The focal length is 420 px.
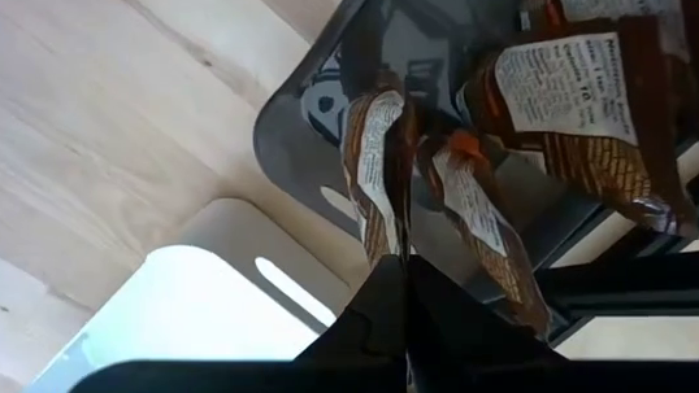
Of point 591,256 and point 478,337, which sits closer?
point 478,337

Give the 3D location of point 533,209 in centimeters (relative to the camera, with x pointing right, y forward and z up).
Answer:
(11.8, 26.6, -0.8)

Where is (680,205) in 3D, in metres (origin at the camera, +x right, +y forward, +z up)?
(0.111, 0.137, -0.003)

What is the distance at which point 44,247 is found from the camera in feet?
0.89

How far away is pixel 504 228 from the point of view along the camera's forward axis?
158mm

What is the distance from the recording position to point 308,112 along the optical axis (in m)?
0.24

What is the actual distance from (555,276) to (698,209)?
0.387 ft

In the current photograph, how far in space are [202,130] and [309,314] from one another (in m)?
0.12

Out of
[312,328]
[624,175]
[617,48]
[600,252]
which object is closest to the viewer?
[617,48]

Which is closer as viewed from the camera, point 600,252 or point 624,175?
point 624,175

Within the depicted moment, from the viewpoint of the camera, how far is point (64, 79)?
0.24 meters

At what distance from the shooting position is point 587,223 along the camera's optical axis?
260 millimetres

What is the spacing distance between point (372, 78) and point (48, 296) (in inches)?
10.19

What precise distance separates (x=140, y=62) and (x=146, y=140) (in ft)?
0.14

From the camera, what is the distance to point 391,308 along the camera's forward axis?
0.247 feet

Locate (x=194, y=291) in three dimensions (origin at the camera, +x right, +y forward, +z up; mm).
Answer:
(-75, 203, -46)

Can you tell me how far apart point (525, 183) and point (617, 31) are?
0.14 meters

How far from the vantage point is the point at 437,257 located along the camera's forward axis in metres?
0.28

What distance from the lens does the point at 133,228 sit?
0.27 metres

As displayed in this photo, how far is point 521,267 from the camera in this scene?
15.4 centimetres

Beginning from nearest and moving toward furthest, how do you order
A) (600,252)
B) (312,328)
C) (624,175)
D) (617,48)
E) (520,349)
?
(520,349) → (617,48) → (624,175) → (312,328) → (600,252)

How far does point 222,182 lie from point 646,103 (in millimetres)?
214
